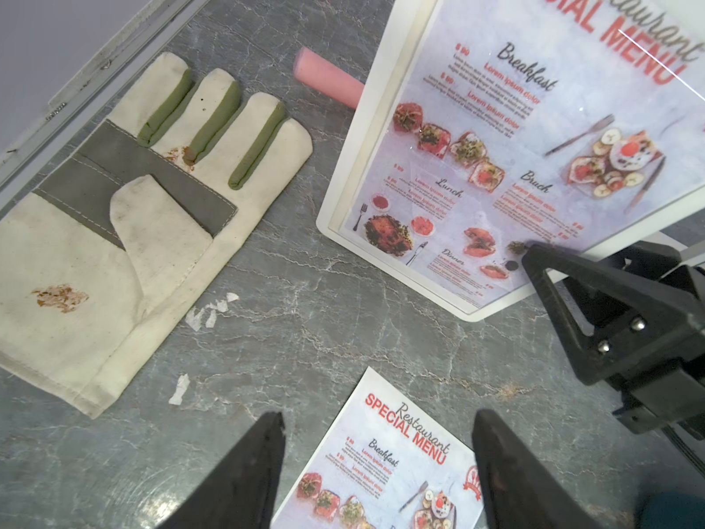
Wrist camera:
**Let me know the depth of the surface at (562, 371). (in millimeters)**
around 286 millimeters

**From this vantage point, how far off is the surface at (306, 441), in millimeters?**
around 231 millimeters

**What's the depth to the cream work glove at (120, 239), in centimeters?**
around 23.1 centimeters

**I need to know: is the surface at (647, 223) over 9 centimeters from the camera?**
yes

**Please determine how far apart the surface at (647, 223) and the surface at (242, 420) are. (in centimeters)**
around 27.9 centimeters

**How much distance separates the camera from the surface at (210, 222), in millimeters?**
around 248 millimeters

